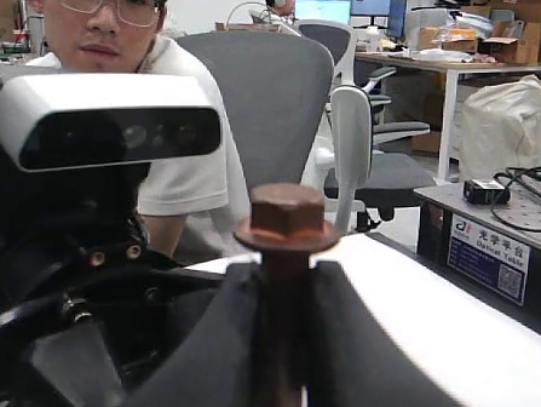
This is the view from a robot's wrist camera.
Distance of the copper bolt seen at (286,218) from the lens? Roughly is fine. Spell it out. Ten centimetres.
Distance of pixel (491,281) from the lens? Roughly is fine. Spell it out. Sixty-nine centimetres.
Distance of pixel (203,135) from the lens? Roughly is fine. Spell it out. Twenty-one centimetres.
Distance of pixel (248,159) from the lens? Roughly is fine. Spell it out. One hundred fourteen centimetres.
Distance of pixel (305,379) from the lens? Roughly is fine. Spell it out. Eleven centimetres.
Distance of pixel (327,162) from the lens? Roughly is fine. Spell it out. One hundred ninety-three centimetres.
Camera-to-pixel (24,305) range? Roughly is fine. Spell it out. Eighteen centimetres.
